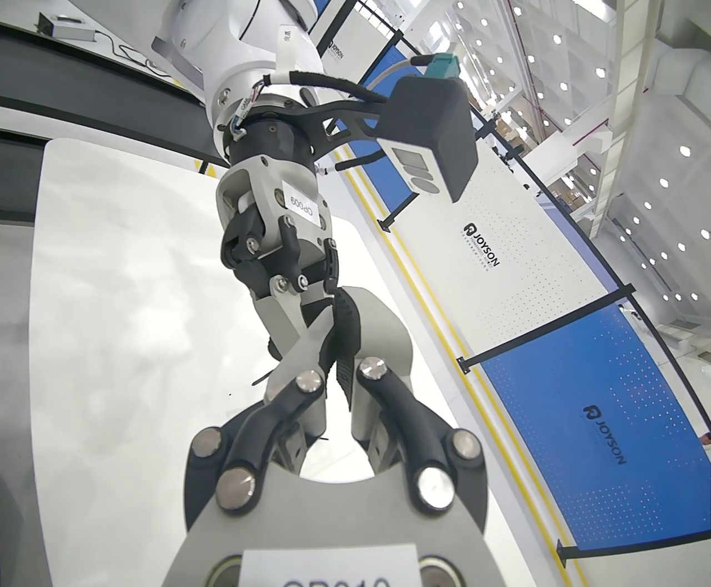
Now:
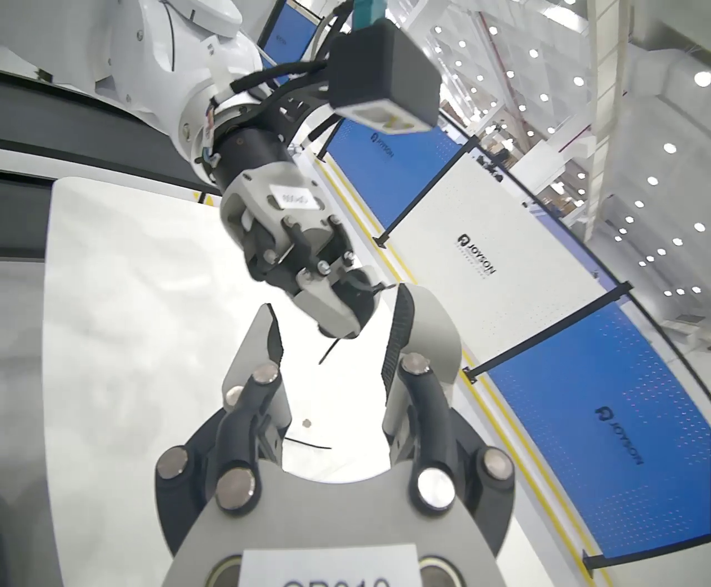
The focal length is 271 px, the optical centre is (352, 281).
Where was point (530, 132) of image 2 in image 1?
[546, 122]
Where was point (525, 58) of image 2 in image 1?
[548, 43]
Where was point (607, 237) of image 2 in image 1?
[612, 236]
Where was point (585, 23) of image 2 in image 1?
[613, 12]
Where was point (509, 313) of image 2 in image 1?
[508, 307]
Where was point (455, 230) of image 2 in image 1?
[462, 219]
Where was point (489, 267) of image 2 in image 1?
[493, 258]
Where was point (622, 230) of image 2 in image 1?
[628, 230]
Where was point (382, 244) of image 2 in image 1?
[386, 228]
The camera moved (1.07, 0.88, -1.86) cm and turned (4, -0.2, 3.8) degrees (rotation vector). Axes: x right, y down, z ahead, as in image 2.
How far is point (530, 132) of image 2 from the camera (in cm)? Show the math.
In image 1: (546, 122)
Lens distortion: too large to triangulate
Depth ≈ 490.1 cm
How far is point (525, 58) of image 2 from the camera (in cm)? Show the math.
In image 1: (548, 43)
Lens distortion: too large to triangulate
Depth ≈ 395.8 cm
